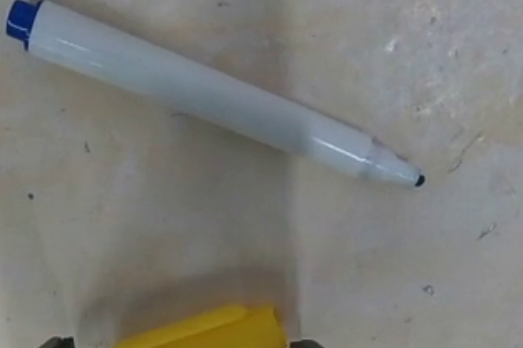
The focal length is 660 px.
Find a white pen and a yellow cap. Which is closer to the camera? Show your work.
White pen: at (57, 34), depth: about 11.7 cm
Yellow cap: at (225, 338), depth: about 14.7 cm
Compare the depths: 11.7 < 14.7
Closer to the camera: white pen
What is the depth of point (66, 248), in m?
0.146
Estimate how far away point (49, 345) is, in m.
0.141
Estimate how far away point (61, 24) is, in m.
0.117
